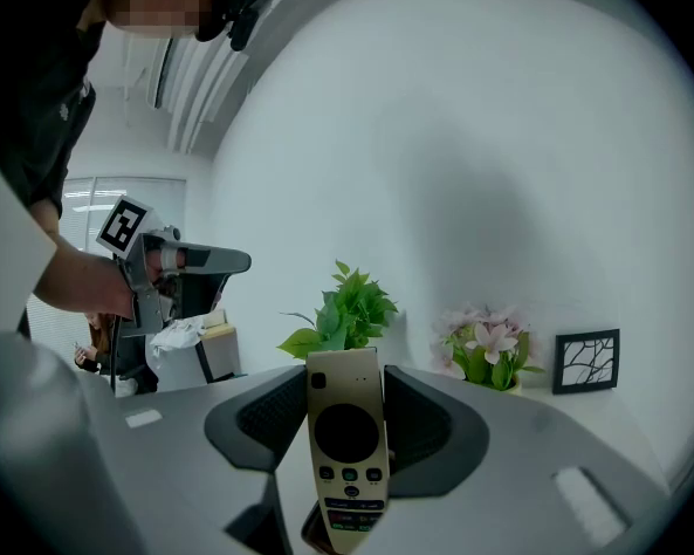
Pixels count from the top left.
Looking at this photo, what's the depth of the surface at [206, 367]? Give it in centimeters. 130.2 centimeters.
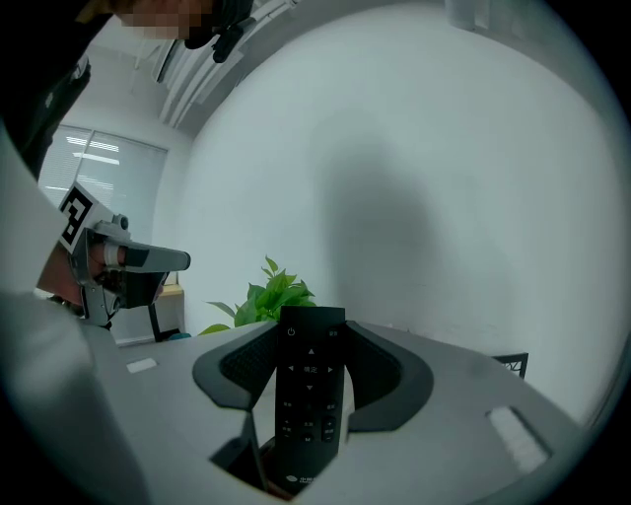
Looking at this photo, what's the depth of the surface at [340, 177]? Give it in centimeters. 33.0 centimeters.
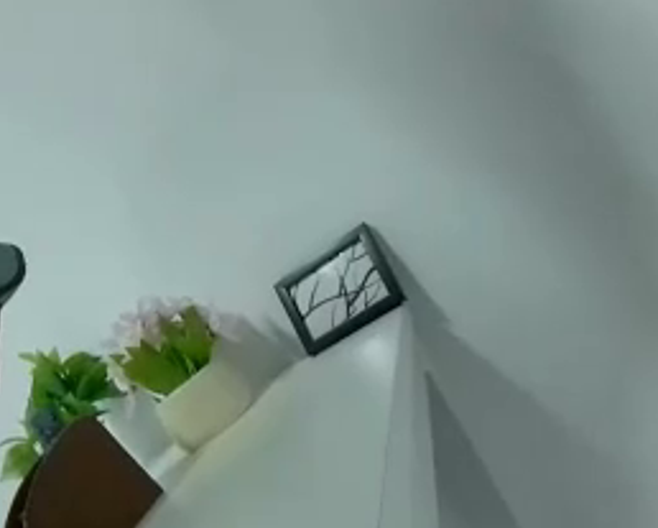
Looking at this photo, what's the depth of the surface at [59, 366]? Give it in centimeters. 58.5 centimeters.
